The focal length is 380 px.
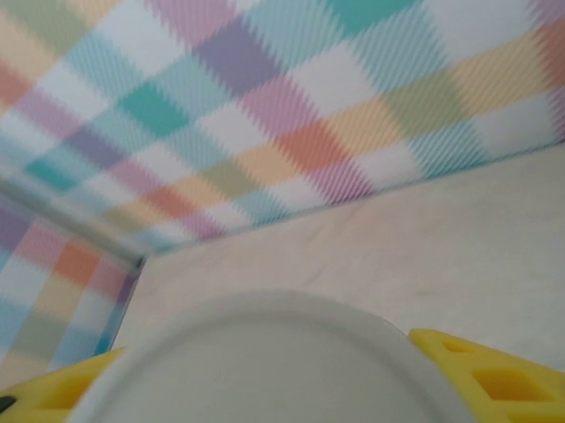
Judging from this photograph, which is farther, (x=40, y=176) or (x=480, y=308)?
(x=40, y=176)

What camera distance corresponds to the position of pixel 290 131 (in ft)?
1.844

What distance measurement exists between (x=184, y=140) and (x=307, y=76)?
0.242 metres

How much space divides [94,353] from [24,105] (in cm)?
58.2

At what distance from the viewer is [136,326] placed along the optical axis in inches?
32.34

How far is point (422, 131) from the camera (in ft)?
1.703

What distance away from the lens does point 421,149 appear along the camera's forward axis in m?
0.545

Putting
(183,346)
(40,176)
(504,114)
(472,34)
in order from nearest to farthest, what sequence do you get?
(183,346) < (472,34) < (504,114) < (40,176)

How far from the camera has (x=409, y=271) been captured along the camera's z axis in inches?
20.01

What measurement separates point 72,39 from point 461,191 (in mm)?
564

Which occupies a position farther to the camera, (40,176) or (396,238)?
(40,176)

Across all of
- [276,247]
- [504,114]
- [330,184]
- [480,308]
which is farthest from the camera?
[276,247]

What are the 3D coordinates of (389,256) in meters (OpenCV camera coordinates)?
(0.154, 0.065, 0.539)

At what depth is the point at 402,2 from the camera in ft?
1.269

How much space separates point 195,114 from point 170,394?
543mm

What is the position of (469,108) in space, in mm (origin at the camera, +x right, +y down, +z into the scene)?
(239, -131, 476)

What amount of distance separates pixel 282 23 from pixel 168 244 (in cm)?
64.7

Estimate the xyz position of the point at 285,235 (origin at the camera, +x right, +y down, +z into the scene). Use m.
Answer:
(0.007, 0.044, 0.695)

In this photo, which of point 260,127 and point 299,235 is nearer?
point 260,127

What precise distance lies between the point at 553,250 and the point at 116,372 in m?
0.485

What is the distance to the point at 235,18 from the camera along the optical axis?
0.432 meters

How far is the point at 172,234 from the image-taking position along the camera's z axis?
885 millimetres

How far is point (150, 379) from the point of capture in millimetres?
62
